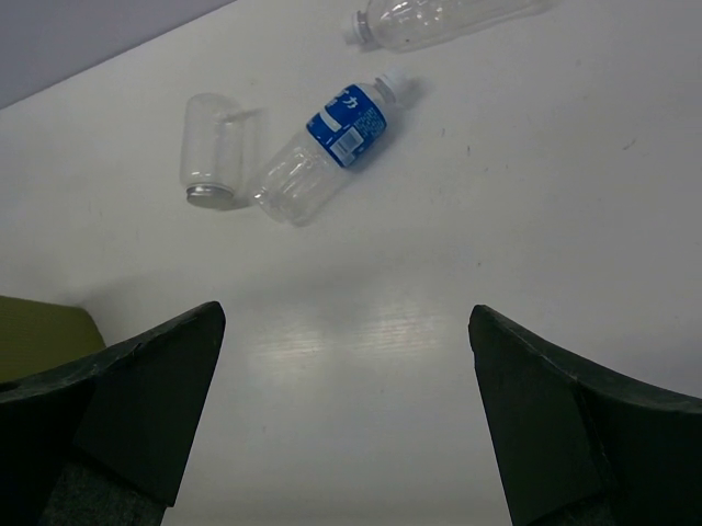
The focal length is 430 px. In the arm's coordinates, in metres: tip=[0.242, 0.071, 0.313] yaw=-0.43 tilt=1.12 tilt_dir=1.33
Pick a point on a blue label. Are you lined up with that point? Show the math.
Blue label: at (349, 123)
Where the gripper would land, going straight down: (470, 340)
Gap right in the picture ~ -0.098 m
Gap up in the picture ~ 0.213 m
Picture right, in the arm's axes = (cos(yaw), sin(yaw)) = (cos(-0.43), sin(-0.43)) = (0.909, -0.417)
Picture up, in the arm's axes = (-sin(yaw), cos(yaw)) = (0.417, 0.909)
Move = gap right * picture right + gap up * picture up = -0.098 * (0.909, -0.417) + 0.213 * (0.417, 0.909) = (0.000, 0.234) m
Target = tip + move = (0.242, 0.071) + (0.000, 0.234) = (0.242, 0.305) m
Distance to move = sqrt(0.000**2 + 0.234**2) = 0.234 m
Lined up (within 0.02 m)? 0.234 >= 0.02, so no
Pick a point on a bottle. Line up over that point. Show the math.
Bottle: at (308, 170)
Where the gripper would land, going straight down: (470, 340)
Gap right in the picture ~ -0.175 m
Gap up in the picture ~ 0.199 m
Picture right, in the arm's axes = (cos(yaw), sin(yaw)) = (cos(-0.43), sin(-0.43)) = (0.909, -0.417)
Picture up, in the arm's axes = (-sin(yaw), cos(yaw)) = (0.417, 0.909)
Move = gap right * picture right + gap up * picture up = -0.175 * (0.909, -0.417) + 0.199 * (0.417, 0.909) = (-0.076, 0.254) m
Target = tip + move = (0.242, 0.071) + (-0.076, 0.254) = (0.166, 0.325) m
Distance to move = sqrt((-0.076)**2 + 0.254**2) = 0.265 m
Lined up before moving (within 0.02 m)? 0.265 >= 0.02, so no
